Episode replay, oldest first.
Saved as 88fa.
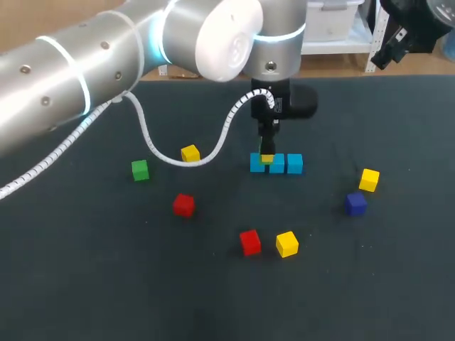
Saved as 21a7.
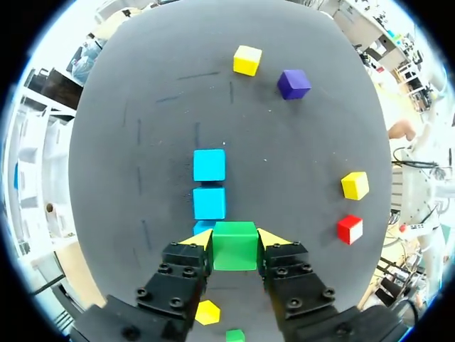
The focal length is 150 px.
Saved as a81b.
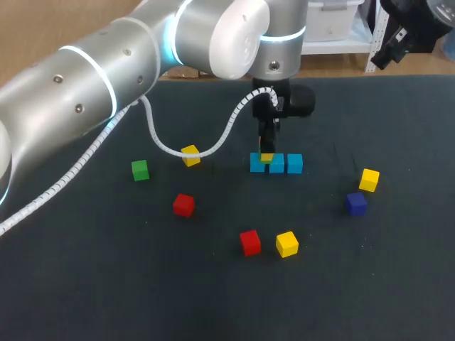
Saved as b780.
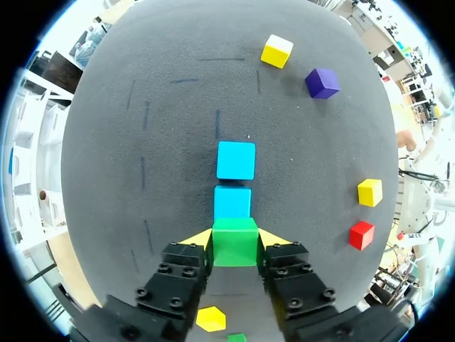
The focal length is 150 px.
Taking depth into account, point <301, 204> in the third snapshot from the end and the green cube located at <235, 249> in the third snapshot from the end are 5 inches apart.
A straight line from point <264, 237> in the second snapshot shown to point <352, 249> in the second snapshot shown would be 9 inches long.
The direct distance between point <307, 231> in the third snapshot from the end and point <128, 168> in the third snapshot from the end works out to 10 inches.
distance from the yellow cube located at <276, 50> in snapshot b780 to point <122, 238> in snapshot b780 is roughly 12 inches
